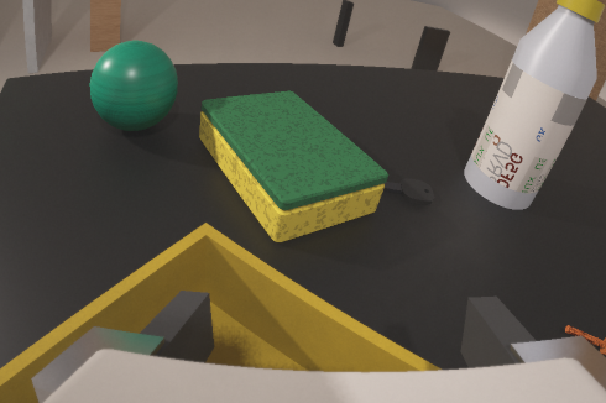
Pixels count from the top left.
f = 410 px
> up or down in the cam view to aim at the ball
Up.
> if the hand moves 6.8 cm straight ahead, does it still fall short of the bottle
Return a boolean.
True
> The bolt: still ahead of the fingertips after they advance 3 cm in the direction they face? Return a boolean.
True
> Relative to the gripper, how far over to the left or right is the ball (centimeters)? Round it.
11 cm to the left.
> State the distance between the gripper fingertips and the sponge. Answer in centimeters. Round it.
11 cm.
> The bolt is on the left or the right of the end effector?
Right.
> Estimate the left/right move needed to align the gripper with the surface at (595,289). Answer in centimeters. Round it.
16 cm to the right.
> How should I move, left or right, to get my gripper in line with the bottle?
Right.
